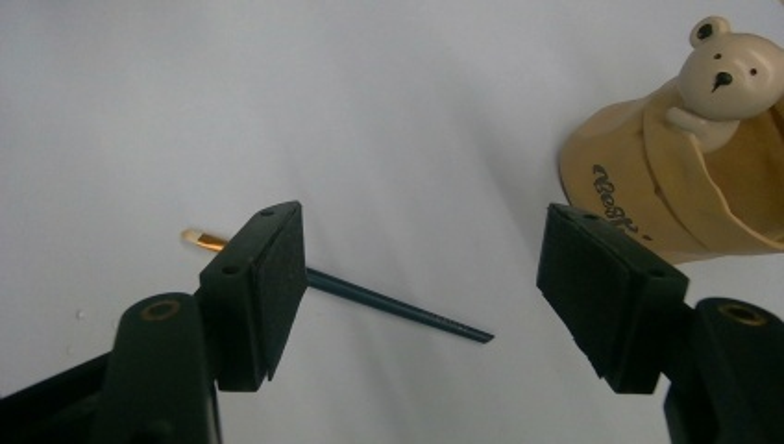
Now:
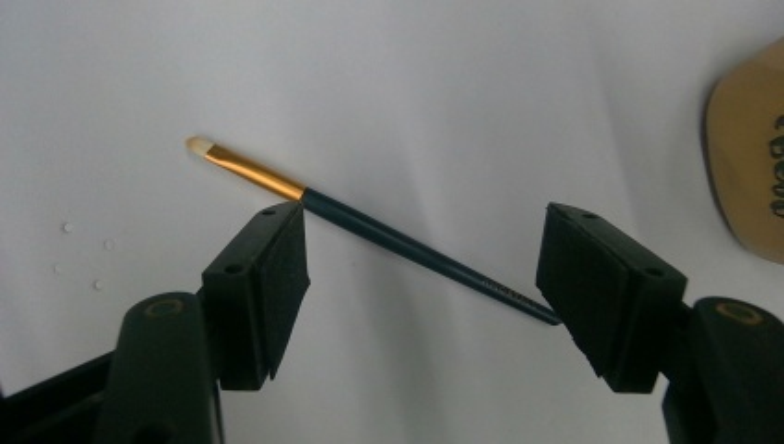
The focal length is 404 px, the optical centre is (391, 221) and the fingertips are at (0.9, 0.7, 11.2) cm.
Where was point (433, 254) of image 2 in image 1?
[390, 300]
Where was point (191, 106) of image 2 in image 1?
[184, 207]
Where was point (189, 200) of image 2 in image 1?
[184, 279]
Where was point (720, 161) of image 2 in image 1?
[575, 201]
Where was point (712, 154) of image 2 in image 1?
[571, 197]
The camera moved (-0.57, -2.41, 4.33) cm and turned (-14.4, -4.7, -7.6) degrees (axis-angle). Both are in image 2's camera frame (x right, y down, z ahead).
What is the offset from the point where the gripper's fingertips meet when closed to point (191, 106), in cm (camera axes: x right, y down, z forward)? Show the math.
Match in image 1: (184, 207)
Lens distortion: small
Without the rotation = (184, 207) rotated by (14.4, 4.7, 7.6) degrees = (226, 79)
Parallax in x = 226 - 191 = 35 px
Pixels from centre = 226 - 391 = -165 px
Depth = (focal length × move right - pixels from centre × move ahead) / parallax = (404 × (-0.57) - (-165) × 4.33) / 35 = (-230.28 - (-714.45)) / 35 = 484.17 / 35 = 13.8 cm
Right of the camera = (x - centre x) × depth / focal length = (191 - 391) × 13.8 / 404 = -6.8 cm
Down from the camera = (y - centre y) × depth / focal length = (106 - 221) × 13.8 / 404 = -3.9 cm
From the fingertips = (right, down, depth) - fingertips = (-6.8, -3.9, 13.8) - (0.9, 0.7, 11.2) = (-7.7, -4.6, 2.6) cm
Between the fingers? no
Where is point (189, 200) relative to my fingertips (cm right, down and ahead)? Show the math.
Match in image 1: (184, 279)
Lens distortion: small
Without the rotation = (184, 279) rotated by (14.4, 4.7, 7.6) degrees = (225, 152)
Parallax in y = 152 - 200 = -48 px
Pixels from centre = 152 - 221 = -69 px
Depth = (focal length × move down - pixels from centre × move ahead) / parallax = (404 × (-2.41) - (-69) × 4.33) / (-48) = (-973.64 - (-298.77)) / (-48) = -674.87 / (-48) = 14.1 cm
Right of the camera = (x - centre x) × depth / focal length = (189 - 391) × 14.1 / 404 = -7.0 cm
Down from the camera = (y - centre y) × depth / focal length = (200 - 221) × 14.1 / 404 = -0.7 cm
From the fingertips = (right, down, depth) - fingertips = (-7.0, -0.7, 14.1) - (0.9, 0.7, 11.2) = (-7.9, -1.4, 2.9) cm
Between the fingers? no
